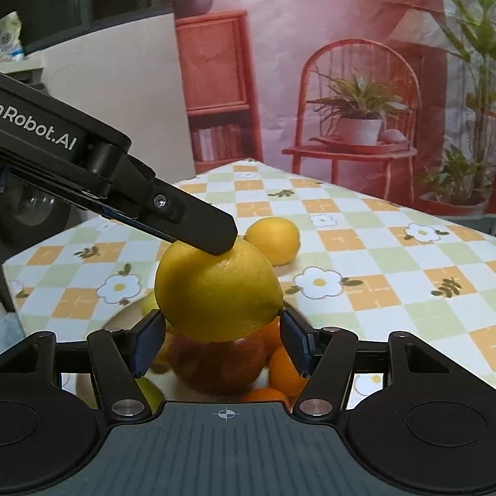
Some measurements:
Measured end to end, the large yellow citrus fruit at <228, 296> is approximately 5 centimeters.
